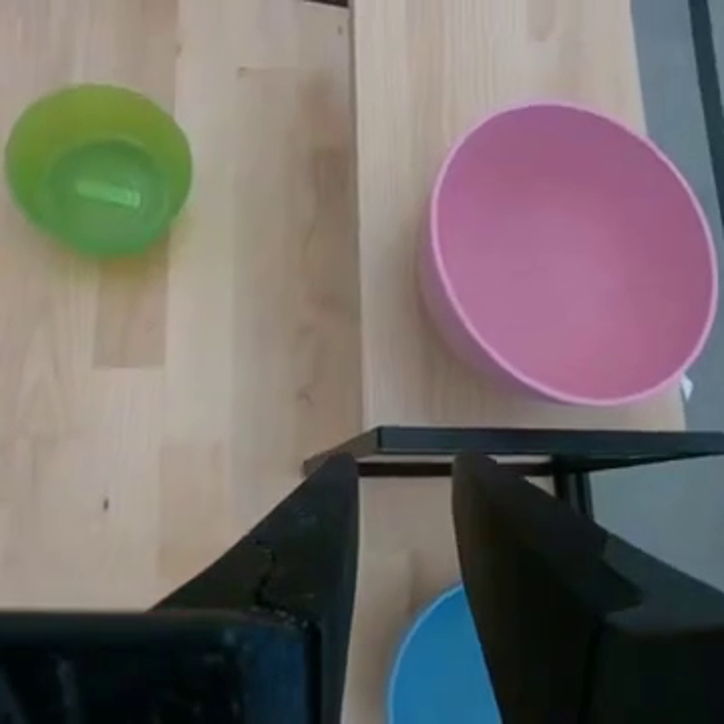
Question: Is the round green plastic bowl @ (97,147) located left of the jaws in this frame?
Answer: yes

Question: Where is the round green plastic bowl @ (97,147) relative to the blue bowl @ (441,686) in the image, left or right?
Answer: left

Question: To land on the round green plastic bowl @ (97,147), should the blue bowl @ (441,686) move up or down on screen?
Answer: up

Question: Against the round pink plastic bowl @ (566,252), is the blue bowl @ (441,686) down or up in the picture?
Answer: down

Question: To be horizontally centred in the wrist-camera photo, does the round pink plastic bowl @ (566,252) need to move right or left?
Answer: left

